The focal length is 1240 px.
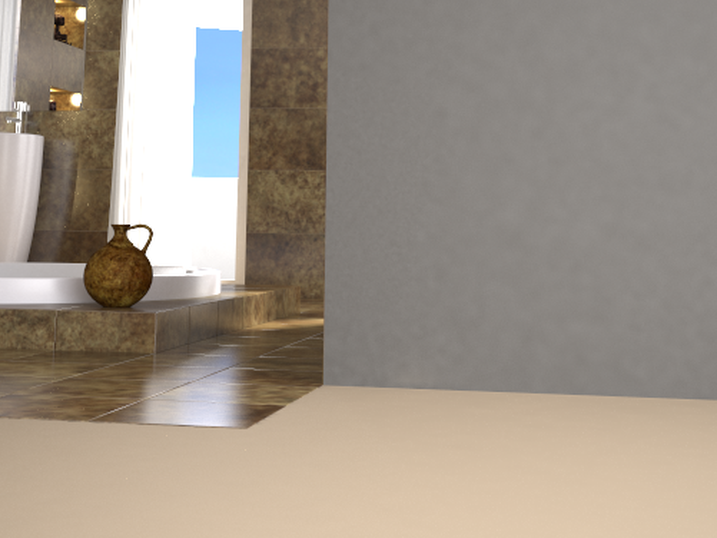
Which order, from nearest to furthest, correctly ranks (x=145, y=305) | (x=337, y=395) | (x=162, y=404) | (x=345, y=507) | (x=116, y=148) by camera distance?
(x=345, y=507), (x=162, y=404), (x=337, y=395), (x=145, y=305), (x=116, y=148)

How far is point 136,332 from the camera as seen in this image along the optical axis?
159 inches

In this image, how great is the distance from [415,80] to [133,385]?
3.42 ft

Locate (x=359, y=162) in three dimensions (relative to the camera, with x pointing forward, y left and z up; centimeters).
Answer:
(327, 0, 28)

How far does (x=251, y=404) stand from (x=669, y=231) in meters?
1.10

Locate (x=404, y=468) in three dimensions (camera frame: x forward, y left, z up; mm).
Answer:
(2208, -76, -320)

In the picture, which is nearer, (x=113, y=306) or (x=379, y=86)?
(x=379, y=86)

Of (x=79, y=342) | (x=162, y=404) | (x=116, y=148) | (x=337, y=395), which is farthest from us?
(x=116, y=148)

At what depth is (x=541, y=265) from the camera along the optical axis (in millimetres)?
3194

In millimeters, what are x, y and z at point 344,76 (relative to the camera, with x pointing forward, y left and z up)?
(3270, 37, 502)

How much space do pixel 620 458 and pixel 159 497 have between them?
2.77ft

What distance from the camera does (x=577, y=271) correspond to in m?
3.18

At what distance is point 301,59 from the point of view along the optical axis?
7.19 m

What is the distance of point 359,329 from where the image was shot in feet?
10.8

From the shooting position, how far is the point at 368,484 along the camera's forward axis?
2073mm

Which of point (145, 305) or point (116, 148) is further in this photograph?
point (116, 148)

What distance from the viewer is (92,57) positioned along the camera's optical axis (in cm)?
743

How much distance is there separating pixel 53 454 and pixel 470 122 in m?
1.41

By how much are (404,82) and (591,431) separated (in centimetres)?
106

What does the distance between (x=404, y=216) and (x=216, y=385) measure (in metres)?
0.63

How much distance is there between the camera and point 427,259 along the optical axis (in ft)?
10.6

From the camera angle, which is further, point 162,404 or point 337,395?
point 337,395

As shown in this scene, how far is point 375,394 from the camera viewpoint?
3151 mm
